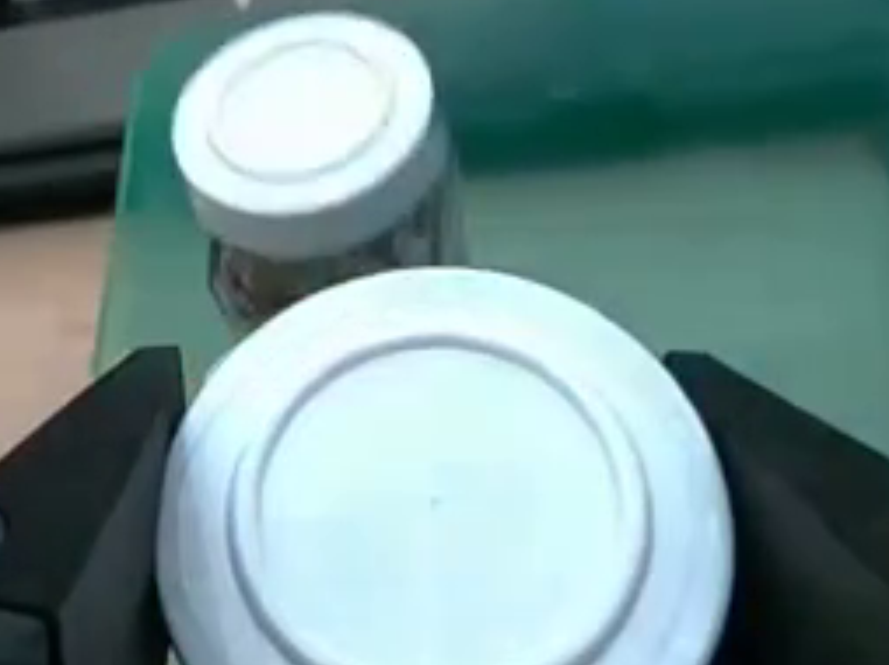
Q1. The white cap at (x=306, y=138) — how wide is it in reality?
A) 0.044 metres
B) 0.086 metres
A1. A) 0.044 metres

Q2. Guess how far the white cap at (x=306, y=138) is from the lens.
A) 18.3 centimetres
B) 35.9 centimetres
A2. A) 18.3 centimetres

